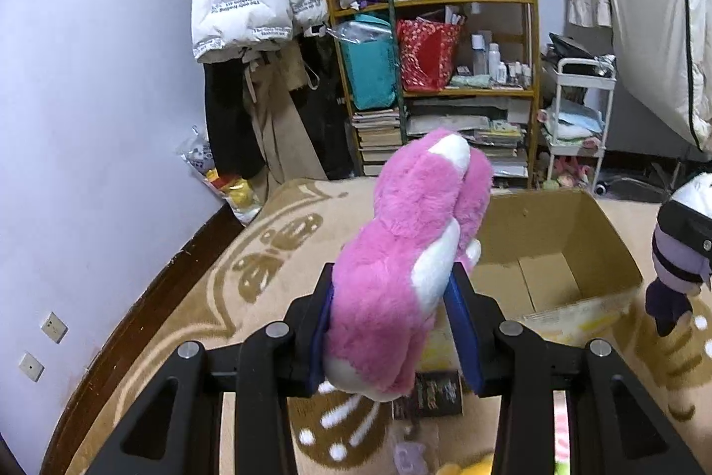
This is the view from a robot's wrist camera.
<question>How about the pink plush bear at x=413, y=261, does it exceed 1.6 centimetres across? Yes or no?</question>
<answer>yes</answer>
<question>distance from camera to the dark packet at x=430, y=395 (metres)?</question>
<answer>0.237 metres, roughly.</answer>
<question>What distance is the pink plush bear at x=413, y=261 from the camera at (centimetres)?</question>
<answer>Its depth is about 9.8 centimetres.</answer>
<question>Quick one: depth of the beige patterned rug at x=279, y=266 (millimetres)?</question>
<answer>Roughly 437 millimetres.</answer>
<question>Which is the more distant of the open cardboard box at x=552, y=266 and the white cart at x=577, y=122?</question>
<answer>Probably the white cart.</answer>
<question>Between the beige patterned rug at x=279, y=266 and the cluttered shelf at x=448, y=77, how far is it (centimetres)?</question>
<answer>~84.8 centimetres</answer>
